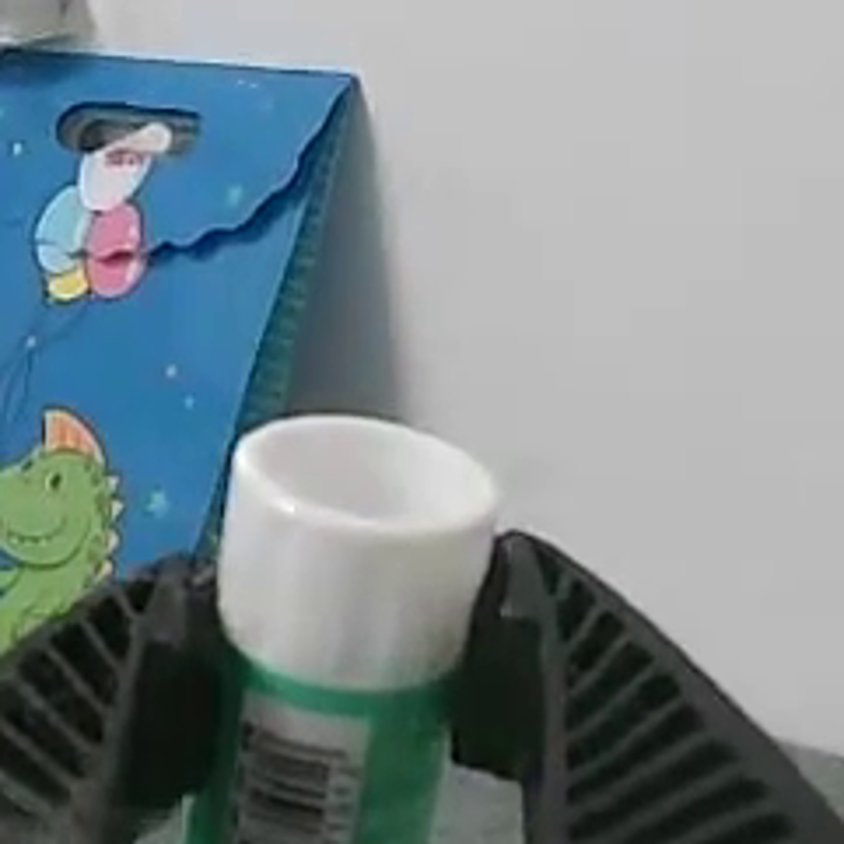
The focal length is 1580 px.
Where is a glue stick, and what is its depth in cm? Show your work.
Position in the image: (355, 541)
Endpoints: (213, 763), (435, 797)
Size in pixels = √((435 − 213)² + (797 − 763)²) = 225 px
Physical size ≈ 1.7 cm
Depth = focal length × physical size / size in pixels = 1580 × 1.7 / 225 = 11.9 cm
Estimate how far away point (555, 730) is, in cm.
10.0
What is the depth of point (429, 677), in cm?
11.4
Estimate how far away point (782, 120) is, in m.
0.46
